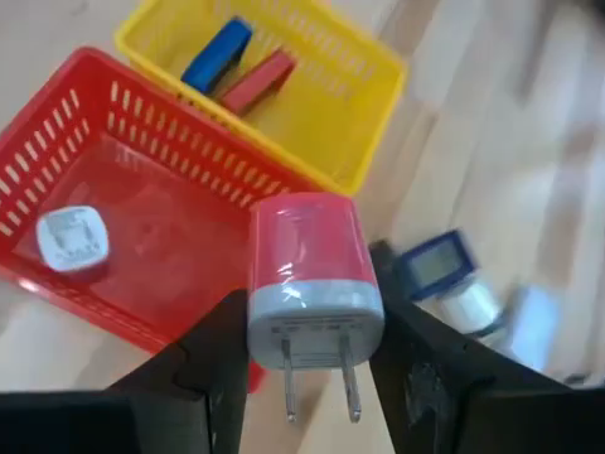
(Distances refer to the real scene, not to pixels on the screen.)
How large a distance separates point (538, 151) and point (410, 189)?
0.172m

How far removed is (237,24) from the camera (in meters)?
0.262

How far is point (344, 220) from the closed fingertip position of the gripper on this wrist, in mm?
25

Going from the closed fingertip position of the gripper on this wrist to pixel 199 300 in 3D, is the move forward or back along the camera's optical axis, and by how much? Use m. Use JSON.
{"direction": "forward", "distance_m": 0.131}

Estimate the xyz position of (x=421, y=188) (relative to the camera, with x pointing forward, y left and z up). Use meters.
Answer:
(0.340, -0.096, 0.031)

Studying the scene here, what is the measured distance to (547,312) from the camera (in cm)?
33.6

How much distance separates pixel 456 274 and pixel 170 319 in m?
0.208

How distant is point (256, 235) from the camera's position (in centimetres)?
10.3

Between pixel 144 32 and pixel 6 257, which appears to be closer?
pixel 6 257

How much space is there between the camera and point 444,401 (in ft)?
0.215

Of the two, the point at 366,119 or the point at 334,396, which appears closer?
the point at 334,396

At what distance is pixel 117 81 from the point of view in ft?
0.666

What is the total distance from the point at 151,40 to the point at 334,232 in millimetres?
197

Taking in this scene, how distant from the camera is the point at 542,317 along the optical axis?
0.333m

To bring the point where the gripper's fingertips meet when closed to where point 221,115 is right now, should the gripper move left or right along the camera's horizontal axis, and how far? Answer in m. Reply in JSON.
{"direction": "left", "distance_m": 0.046}

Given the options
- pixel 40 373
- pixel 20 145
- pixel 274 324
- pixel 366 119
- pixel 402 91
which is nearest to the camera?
pixel 274 324

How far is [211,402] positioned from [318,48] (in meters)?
0.278

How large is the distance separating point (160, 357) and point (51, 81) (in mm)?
175

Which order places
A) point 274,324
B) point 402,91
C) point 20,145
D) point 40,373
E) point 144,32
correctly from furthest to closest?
1. point 402,91
2. point 144,32
3. point 40,373
4. point 20,145
5. point 274,324

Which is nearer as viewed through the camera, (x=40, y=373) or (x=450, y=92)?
(x=40, y=373)

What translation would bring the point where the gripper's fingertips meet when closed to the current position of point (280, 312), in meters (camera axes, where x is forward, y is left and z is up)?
(-0.025, 0.007, 0.002)

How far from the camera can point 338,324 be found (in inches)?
3.50

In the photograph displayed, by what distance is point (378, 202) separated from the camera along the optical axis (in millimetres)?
318

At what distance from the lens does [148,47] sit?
0.752 ft

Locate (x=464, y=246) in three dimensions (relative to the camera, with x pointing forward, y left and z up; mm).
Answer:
(318, -122, -15)

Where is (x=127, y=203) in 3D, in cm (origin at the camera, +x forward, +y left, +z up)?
(23.8, 10.5, 1.4)

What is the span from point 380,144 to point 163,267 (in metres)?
0.197
